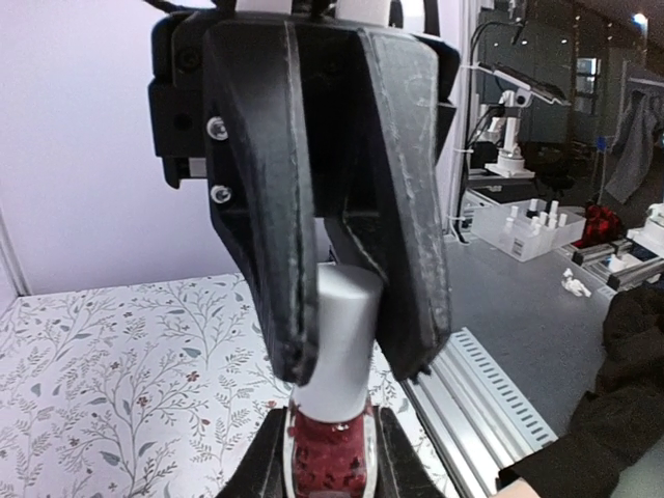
Depth of the surface at (x=53, y=134) from the viewer?
Around 512 millimeters

How far does the surface at (x=228, y=325) lie from the point of view of this shot?
Around 516 millimeters

Measure the surface at (x=91, y=409) to the surface at (x=53, y=134), straight line.
Around 504 millimeters

